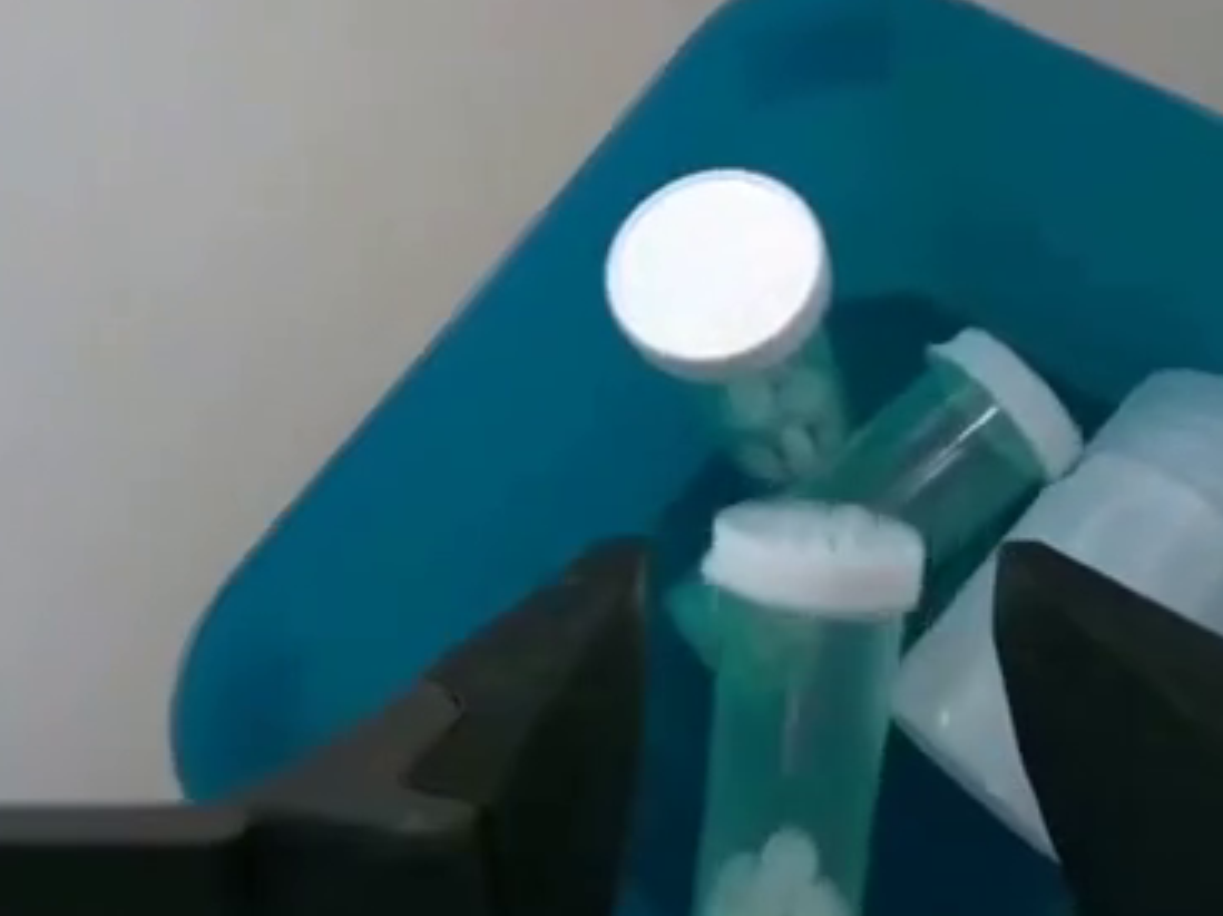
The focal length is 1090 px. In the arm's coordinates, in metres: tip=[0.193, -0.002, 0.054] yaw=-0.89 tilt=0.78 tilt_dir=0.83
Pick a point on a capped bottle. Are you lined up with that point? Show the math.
Capped bottle: pixel (800, 700)
Where the gripper would land if it went straight down: (840, 635)
Gap right in the image: about -0.005 m
Gap up in the image: about -0.008 m
Image right, in the arm's axes = (cos(yaw), sin(yaw)) = (cos(-0.89), sin(-0.89)) = (0.629, -0.777)
Image up, in the arm's axes = (-sin(yaw), cos(yaw)) = (0.777, 0.629)
Move = gap right * image right + gap up * image up = -0.005 * (0.629, -0.777) + (-0.008) * (0.777, 0.629) = (-0.009, -0.001) m
Goal = tip + move = (0.193, -0.002) + (-0.009, -0.001) = (0.184, -0.003) m
Length of the move = sqrt((-0.009)^2 + (-0.001)^2) = 0.009 m
Lined up (within 0.02 m)? 0.009 < 0.02, so yes
